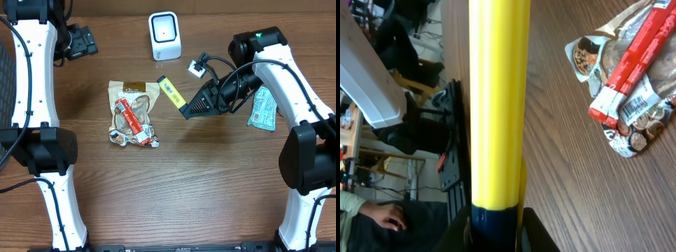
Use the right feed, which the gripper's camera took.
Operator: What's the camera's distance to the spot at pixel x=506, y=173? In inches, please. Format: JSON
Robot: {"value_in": 2.8}
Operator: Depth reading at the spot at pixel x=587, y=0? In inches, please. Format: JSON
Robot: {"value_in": 14.6}
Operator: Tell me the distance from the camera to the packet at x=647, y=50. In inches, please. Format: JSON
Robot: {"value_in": 9.4}
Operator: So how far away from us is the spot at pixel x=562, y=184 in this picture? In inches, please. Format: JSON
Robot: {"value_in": 12.8}
